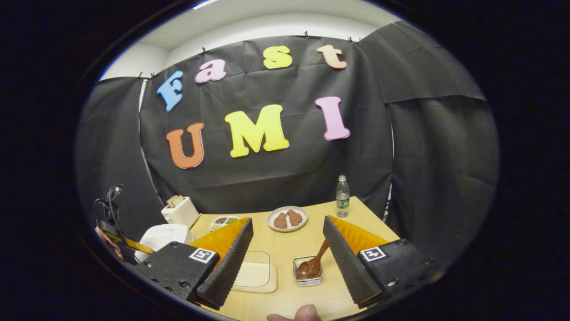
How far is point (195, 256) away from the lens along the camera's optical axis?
0.184 ft

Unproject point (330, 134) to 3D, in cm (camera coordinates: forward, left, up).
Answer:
(80.6, -26.7, 19.2)

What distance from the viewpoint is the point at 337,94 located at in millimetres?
772

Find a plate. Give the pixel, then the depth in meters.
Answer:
(287, 219), 0.652 meters

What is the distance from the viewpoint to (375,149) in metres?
0.820

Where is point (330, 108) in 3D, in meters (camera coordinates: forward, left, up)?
(0.782, -0.274, 0.378)

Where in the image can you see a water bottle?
[342,196]

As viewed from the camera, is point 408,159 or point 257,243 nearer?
point 257,243

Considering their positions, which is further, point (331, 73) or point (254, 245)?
point (331, 73)

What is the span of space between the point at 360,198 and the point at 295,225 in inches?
22.23

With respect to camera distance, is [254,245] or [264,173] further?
[264,173]

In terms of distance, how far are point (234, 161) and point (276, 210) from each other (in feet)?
1.333

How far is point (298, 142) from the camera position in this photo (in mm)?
814

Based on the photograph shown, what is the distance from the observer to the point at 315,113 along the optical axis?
79.1 centimetres

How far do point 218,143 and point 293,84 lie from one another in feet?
2.052

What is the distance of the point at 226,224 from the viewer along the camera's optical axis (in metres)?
0.646

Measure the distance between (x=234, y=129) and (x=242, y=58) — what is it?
2.015ft

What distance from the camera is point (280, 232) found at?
570mm

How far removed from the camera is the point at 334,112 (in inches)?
30.94
